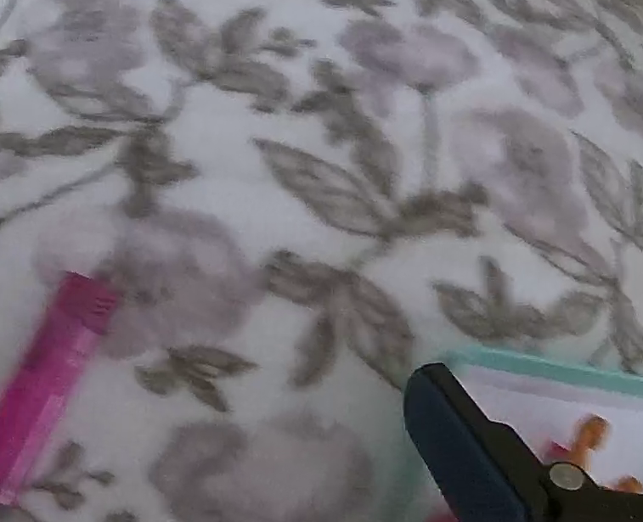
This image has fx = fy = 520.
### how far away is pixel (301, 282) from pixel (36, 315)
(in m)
0.095 m

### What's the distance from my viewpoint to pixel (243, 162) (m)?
0.200 m

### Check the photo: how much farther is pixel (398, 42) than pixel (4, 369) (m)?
0.095 m

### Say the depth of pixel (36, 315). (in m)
0.161 m

